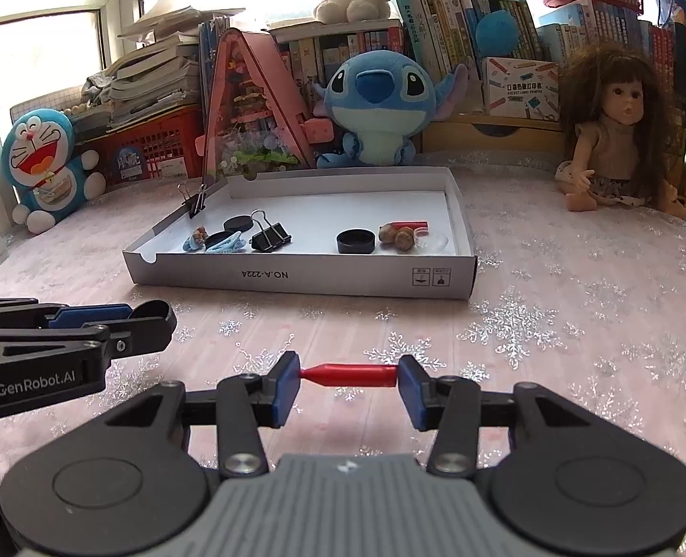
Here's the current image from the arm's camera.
distance camera to the box at x=305, y=276: 26 cm.
true distance the spot at x=625, y=449 to the red pen cap at x=353, y=375: 11 cm.
sensor-to-red pen cap at x=353, y=375 distance: 14 cm.
viewer distance to the spot at x=240, y=210: 44 cm.
the spot at x=84, y=78 observed depth: 64 cm.
the spot at x=621, y=130 z distance from camera: 34 cm.
3D distance between the box at x=305, y=276 and the spot at x=621, y=130: 45 cm.
